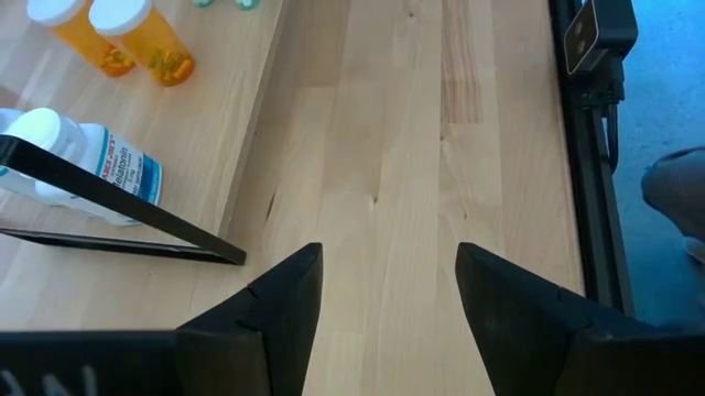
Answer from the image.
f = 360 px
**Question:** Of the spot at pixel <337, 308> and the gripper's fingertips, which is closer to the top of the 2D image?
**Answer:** The gripper's fingertips are nearer the top of the 2D image than the spot at pixel <337, 308>.

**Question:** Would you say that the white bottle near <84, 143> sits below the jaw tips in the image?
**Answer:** No.

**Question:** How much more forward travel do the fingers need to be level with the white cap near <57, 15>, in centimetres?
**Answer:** Roughly 20.0 centimetres.

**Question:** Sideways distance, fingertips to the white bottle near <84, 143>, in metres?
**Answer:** Just about 0.170 metres left.

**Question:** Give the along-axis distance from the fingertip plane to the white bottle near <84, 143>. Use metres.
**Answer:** I'd say 0.110 metres.

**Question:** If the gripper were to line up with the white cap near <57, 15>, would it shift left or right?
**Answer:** Left, that's it.

